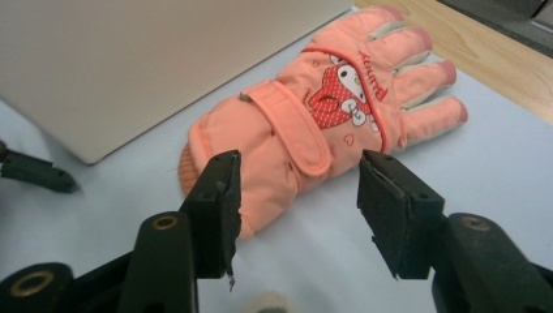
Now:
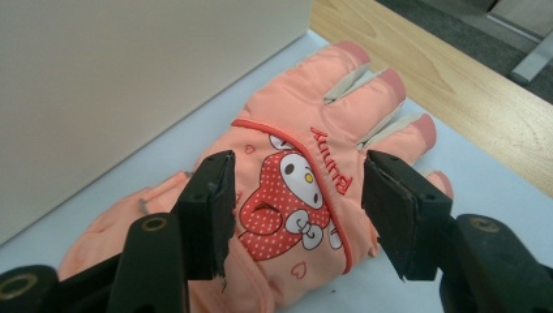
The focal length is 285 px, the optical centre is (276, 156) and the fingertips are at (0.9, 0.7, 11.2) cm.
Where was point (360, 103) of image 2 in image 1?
[395, 42]
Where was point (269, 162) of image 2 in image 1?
[329, 70]
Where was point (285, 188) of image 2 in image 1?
[340, 85]
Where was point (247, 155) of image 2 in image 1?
[313, 68]
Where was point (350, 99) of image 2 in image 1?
[387, 39]
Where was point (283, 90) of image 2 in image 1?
[339, 29]
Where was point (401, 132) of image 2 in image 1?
[426, 66]
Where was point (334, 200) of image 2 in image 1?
[374, 102]
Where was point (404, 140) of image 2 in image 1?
[429, 71]
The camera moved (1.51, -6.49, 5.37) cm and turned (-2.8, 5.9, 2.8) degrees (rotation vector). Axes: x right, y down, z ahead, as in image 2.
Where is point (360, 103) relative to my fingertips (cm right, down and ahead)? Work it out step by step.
Match in image 1: (395, 42)
Lens distortion: small
With the camera's turn undone = (395, 42) rotated by (2.8, -5.9, -2.8) degrees = (358, 25)
Shift in y = 25 - 103 = -78 px
Pixels from centre = 25 - 156 = -131 px
Depth = (focal length * move down - pixels from centre * move ahead) / shift = (285 * (-6.49) - (-131) * 5.37) / (-78) = (-1849.65 - (-703.47)) / (-78) = -1146.18 / (-78) = 14.7 cm
Right of the camera = (x - centre x) * depth / focal length = (360 - 276) * 14.7 / 285 = 4.3 cm
Down from the camera = (y - centre y) * depth / focal length = (103 - 156) * 14.7 / 285 = -2.7 cm
Offset = (right, down, depth) - fingertips = (4.3, -2.7, 14.7) - (0.9, 0.7, 11.2) = (3.4, -3.4, 3.5) cm
Between the fingers? no
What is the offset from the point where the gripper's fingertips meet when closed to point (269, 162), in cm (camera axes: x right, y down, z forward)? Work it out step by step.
Match in image 1: (329, 70)
Lens distortion: small
With the camera's turn undone = (329, 70) rotated by (2.8, -5.9, -2.8) degrees = (295, 54)
Shift in y = 54 - 162 = -108 px
Pixels from centre = 54 - 156 = -102 px
Depth = (focal length * move down - pixels from centre * move ahead) / shift = (285 * (-6.49) - (-102) * 5.37) / (-108) = (-1849.65 - (-547.74)) / (-108) = -1301.91 / (-108) = 12.1 cm
Right of the camera = (x - centre x) * depth / focal length = (269 - 276) * 12.1 / 285 = -0.3 cm
Down from the camera = (y - centre y) * depth / focal length = (162 - 156) * 12.1 / 285 = 0.3 cm
Offset = (right, down, depth) - fingertips = (-0.3, 0.3, 12.1) - (0.9, 0.7, 11.2) = (-1.2, -0.4, 0.9) cm
Between the fingers? maybe
